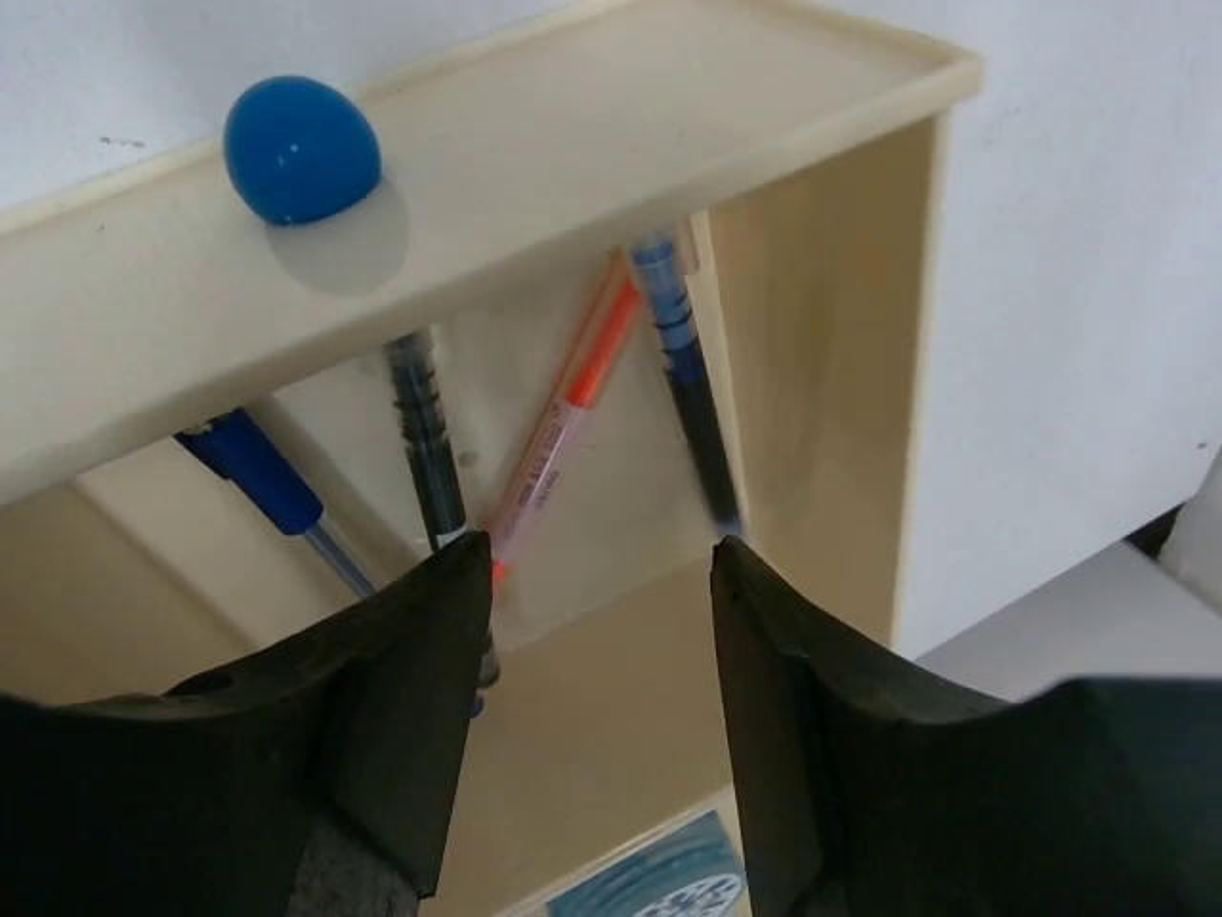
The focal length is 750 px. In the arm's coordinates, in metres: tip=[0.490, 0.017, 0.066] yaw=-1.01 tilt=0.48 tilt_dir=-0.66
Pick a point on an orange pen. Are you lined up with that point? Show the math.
Orange pen: pixel (579, 386)
Going straight down, the gripper lands at: (521, 420)
Offset right in the picture ≈ 0.015 m
Offset up in the picture ≈ 0.006 m
Picture right, in the arm's axes = (cos(yaw), sin(yaw)) = (cos(-1.01), sin(-1.01)) = (0.532, -0.847)
Picture up, in the arm's axes = (-sin(yaw), cos(yaw)) = (0.847, 0.532)
Move = offset right × picture right + offset up × picture up = 0.015 × (0.532, -0.847) + 0.006 × (0.847, 0.532) = (0.013, -0.010) m
Target = tip + move = (0.490, 0.017) + (0.013, -0.010) = (0.503, 0.007) m
Length of the move = √(0.013² + (-0.010)²) = 0.016 m
Lined up (within 0.02 m)? 0.016 < 0.02, so yes
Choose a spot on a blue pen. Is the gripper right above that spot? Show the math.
Blue pen: pixel (655, 253)
Going straight down, the gripper lands at: (521, 420)
Offset right in the picture ≈ 0.025 m
Offset up in the picture ≈ 0.047 m
Picture right, in the arm's axes = (cos(yaw), sin(yaw)) = (cos(-1.01), sin(-1.01)) = (0.532, -0.847)
Picture up, in the arm's axes = (-sin(yaw), cos(yaw)) = (0.847, 0.532)
Move = offset right × picture right + offset up × picture up = 0.025 × (0.532, -0.847) + 0.047 × (0.847, 0.532) = (0.053, 0.004) m
Target = tip + move = (0.490, 0.017) + (0.053, 0.004) = (0.543, 0.021) m
Length of the move = √(0.053² + 0.004²) = 0.053 m
Lined up (within 0.02 m)? 0.053 ≥ 0.02, so no
